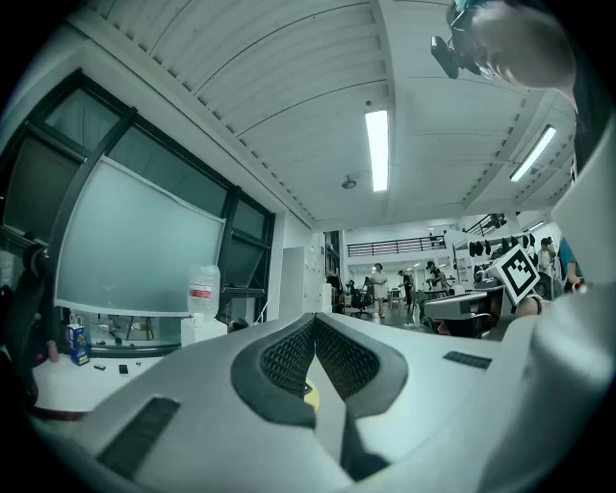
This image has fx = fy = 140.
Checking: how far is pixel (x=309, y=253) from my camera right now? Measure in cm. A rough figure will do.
about 243 centimeters
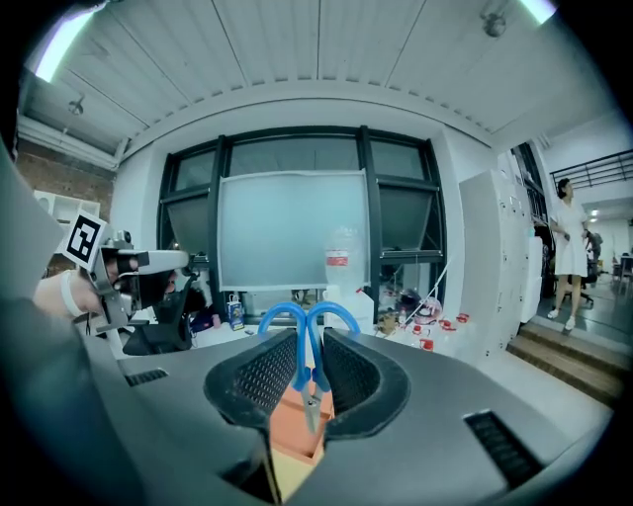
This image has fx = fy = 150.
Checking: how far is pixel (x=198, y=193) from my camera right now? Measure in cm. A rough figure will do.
about 137 centimeters
